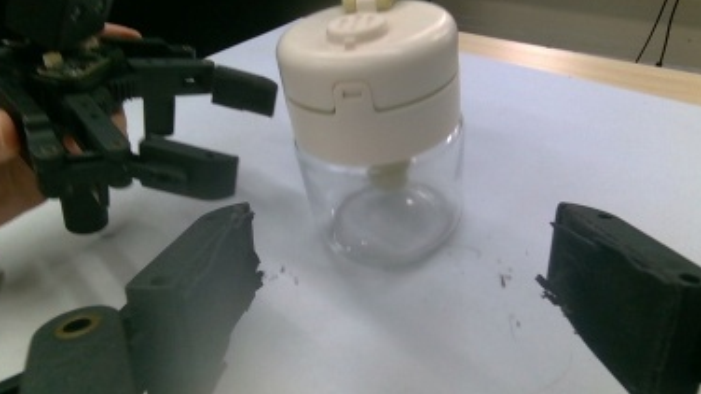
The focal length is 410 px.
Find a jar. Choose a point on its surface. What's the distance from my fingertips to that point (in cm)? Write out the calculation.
Where the fingertips would meet: at (398, 230), depth: about 11.2 cm
Jar: at (368, 60), depth: about 14.6 cm
Ahead = object depth - fingertip depth = 14.6 - 11.2 = 3.4 cm
Right of the fingertips: about -0.8 cm
Down from the fingertips: about -5.9 cm
Distance = sqrt(ahead^2 + right^2 + down^2) = sqrt(3.4^2 + (-0.8)^2 + (-5.9)^2) = 6.9 cm
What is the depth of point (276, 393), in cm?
17.3
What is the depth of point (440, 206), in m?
0.203
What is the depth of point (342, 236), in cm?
21.2
